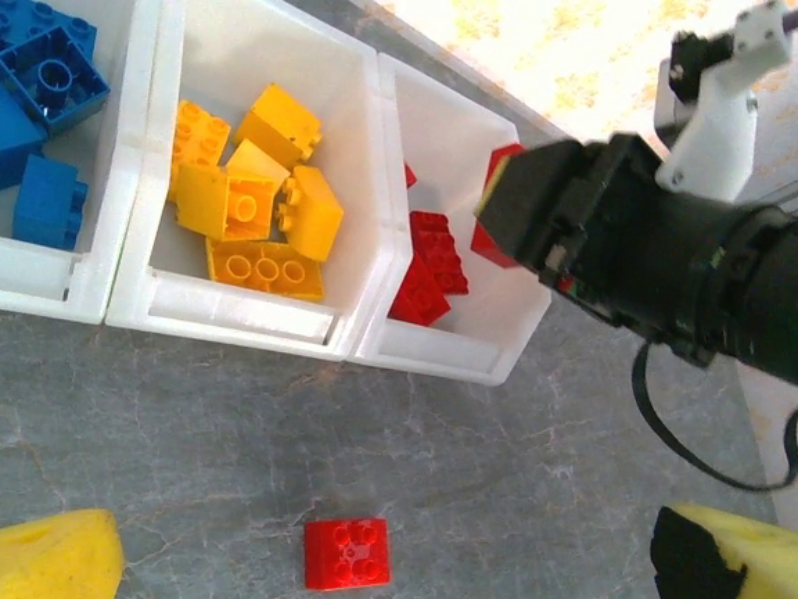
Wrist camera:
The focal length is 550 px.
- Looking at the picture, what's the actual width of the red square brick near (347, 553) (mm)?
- About 43 millimeters, judging by the image.
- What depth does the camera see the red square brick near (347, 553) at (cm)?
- It's about 26.7 centimeters away.
